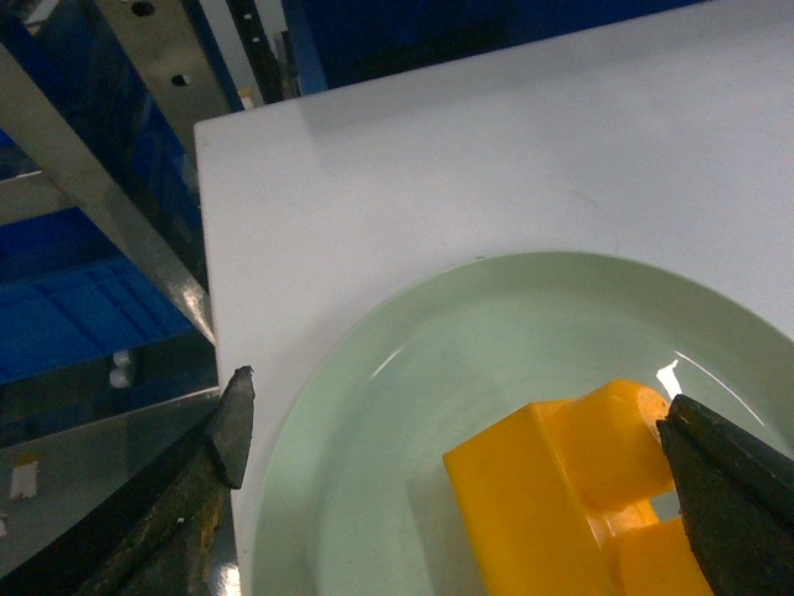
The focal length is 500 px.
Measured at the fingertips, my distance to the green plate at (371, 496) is 7.0cm.
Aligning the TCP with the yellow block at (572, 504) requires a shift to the right.
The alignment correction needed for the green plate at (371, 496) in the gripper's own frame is 1.9cm to the left and 5.9cm down.
